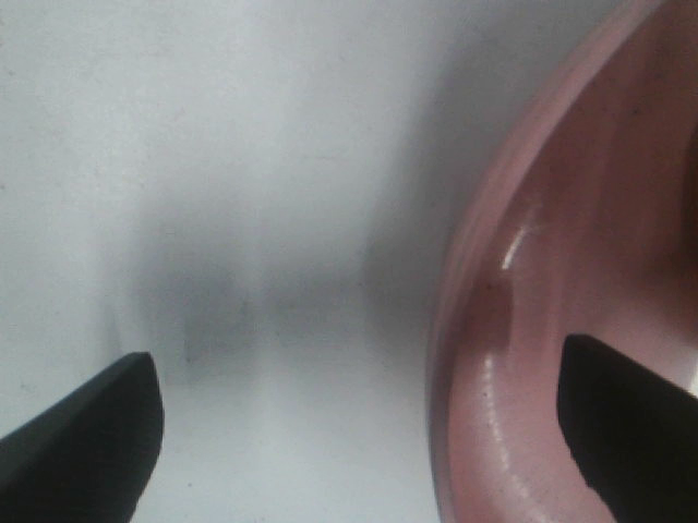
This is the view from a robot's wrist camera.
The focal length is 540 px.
- Can you tell how far point x=454, y=119 is from the camera, in inches?
- Approximately 4.6in.
- The round pink plate at pixel x=567, y=328 or point x=82, y=132, which one's closer?
- Point x=82, y=132.
- Quick check: how far is point x=115, y=192 from point x=580, y=299, in inches?
- Approximately 4.2in.
- Which is closer: point x=651, y=405, point x=259, y=348?
- Point x=651, y=405.
- So how far away from us is point x=580, y=299 in this picture, in inches?
- Approximately 5.2in.
- How far away does point x=390, y=487 sit from the point where this was shot, in inches?
- Approximately 5.6in.
